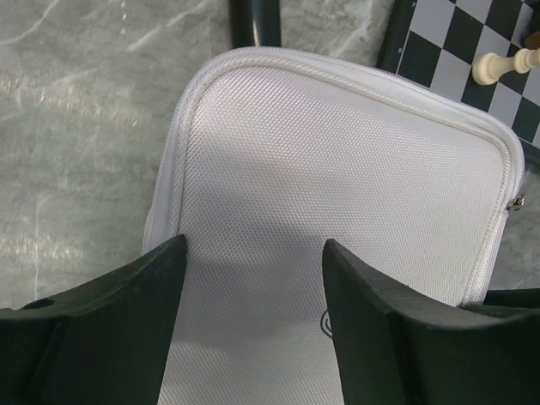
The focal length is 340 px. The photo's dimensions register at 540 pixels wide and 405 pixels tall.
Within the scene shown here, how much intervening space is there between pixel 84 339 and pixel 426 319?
6.6 cm

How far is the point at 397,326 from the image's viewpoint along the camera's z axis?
0.064 m

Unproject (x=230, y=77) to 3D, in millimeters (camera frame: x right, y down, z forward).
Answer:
(-17, -52, 140)

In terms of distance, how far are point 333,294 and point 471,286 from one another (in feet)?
0.478

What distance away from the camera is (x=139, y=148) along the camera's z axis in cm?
21.8

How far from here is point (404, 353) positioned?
0.197 ft

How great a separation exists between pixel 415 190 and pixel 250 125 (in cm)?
10.0

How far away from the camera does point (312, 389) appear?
0.584ft

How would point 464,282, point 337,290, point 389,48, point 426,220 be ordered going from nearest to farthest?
point 337,290
point 426,220
point 464,282
point 389,48

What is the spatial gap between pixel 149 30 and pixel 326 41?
128 millimetres

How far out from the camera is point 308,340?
173 mm

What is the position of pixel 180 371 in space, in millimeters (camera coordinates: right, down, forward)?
(-41, 78, 153)

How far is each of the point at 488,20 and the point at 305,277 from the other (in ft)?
0.914

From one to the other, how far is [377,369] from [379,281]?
26 millimetres

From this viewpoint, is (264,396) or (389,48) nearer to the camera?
(264,396)

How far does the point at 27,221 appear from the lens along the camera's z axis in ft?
0.660

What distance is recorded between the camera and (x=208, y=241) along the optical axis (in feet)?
0.481

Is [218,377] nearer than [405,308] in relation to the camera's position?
No

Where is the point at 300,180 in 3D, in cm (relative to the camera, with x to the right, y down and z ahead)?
(1.4, -1.0, 15.7)

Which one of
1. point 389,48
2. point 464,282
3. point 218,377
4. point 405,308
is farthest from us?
point 389,48

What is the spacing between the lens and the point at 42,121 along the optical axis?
197 mm

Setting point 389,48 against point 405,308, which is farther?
point 389,48

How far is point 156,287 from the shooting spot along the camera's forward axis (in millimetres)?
107
